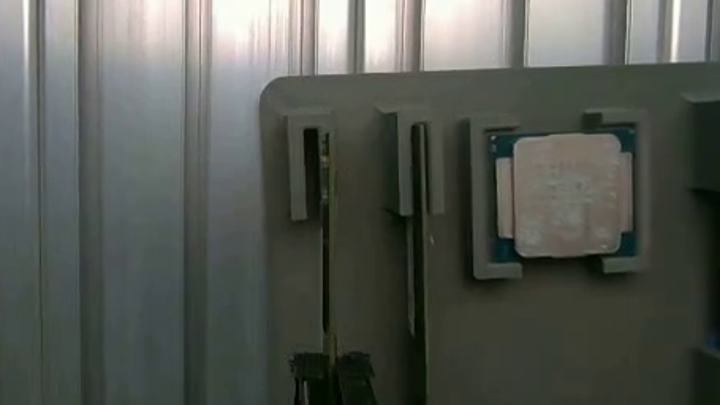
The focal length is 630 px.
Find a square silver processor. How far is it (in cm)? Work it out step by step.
Position in the image: (564, 189)
Edges: (497, 195), (632, 195)
Span in the image = 632 - 497 = 135 px
Real span ≈ 4.9 cm
Distance from the camera = focal length * real span / span in the image = 630 * 4.9 / 135 = 22.9 cm
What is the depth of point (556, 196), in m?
0.22
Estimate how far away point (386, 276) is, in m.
0.23
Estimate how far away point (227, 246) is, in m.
0.24
